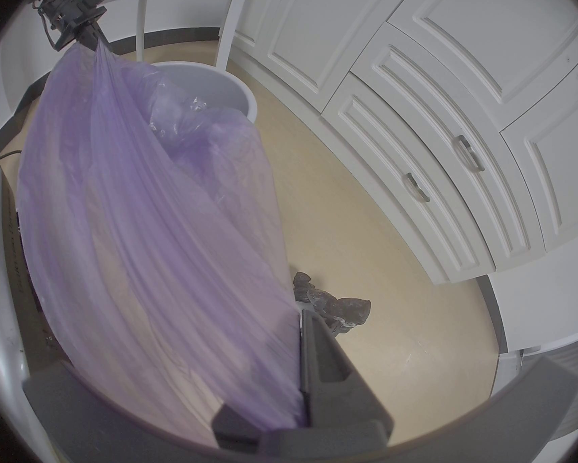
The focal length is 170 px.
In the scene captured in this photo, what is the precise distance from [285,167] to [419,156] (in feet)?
1.278

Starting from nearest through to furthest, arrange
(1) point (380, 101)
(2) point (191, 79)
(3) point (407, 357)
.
(2) point (191, 79), (1) point (380, 101), (3) point (407, 357)

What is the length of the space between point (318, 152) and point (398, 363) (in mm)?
746

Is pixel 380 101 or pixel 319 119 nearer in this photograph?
pixel 380 101

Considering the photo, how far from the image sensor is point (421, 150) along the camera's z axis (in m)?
0.380

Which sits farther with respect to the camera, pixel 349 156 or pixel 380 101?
pixel 349 156

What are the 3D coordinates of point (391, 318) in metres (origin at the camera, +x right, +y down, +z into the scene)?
(0.310, 0.268, 0.455)

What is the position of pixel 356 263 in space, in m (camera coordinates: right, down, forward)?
(0.189, 0.092, 0.468)

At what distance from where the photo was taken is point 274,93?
0.596m

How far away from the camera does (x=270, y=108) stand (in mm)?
564

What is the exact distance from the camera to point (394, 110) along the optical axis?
367 millimetres

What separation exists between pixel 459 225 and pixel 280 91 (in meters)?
0.796

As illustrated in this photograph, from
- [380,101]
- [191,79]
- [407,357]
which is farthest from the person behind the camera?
[407,357]

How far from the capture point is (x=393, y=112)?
1.218 feet

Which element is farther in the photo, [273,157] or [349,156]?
[349,156]

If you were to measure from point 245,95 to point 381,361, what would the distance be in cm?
65.5

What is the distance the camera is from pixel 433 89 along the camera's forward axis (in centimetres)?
26.3

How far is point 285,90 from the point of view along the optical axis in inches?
21.85

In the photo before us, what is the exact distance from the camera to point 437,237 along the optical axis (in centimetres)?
47.6

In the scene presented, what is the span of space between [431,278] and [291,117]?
0.858 metres

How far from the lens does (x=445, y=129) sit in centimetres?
29.9

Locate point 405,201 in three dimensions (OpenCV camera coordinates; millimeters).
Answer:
(381, -96, 500)

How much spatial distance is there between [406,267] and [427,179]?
325mm
